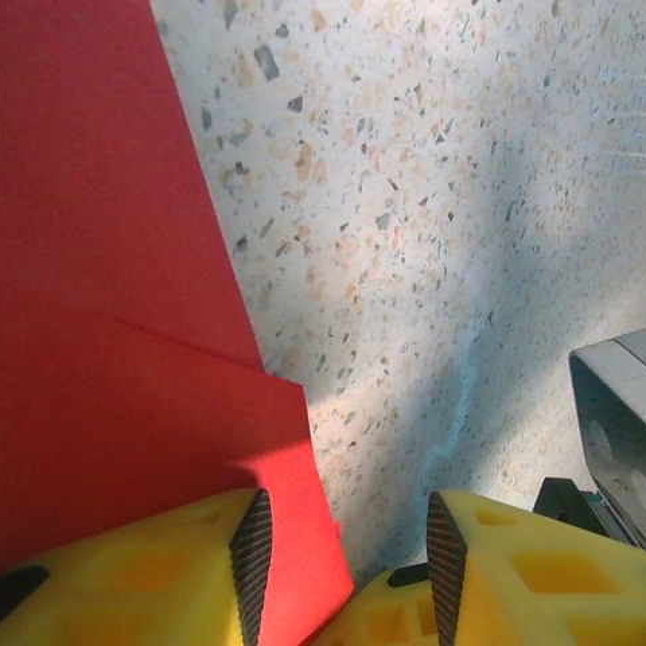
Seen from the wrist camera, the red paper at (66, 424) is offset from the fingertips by 3 centimeters to the left.
